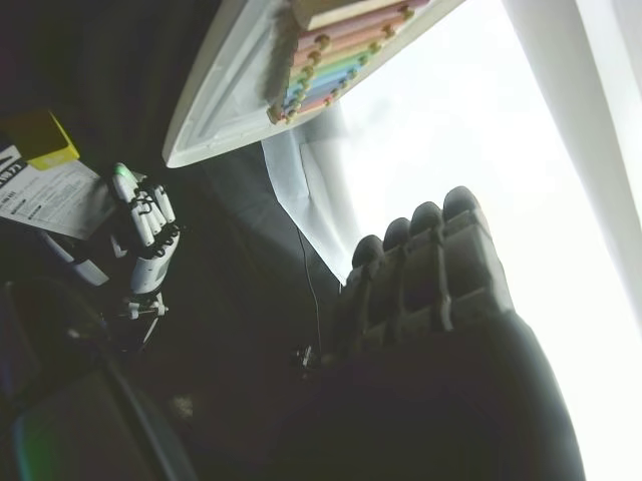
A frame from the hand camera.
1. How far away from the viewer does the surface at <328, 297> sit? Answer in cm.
roughly 73.7 centimeters
